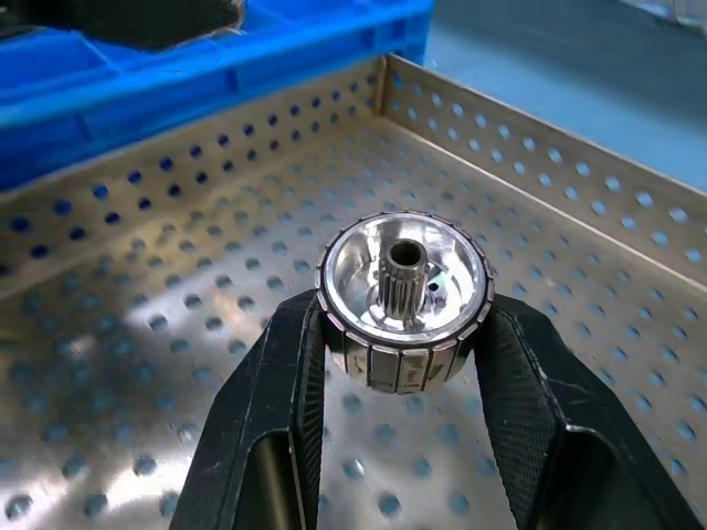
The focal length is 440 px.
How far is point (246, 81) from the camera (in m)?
0.208
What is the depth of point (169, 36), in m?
0.112
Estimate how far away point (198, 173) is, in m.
0.215
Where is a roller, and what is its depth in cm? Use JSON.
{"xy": [403, 301], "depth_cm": 8.3}
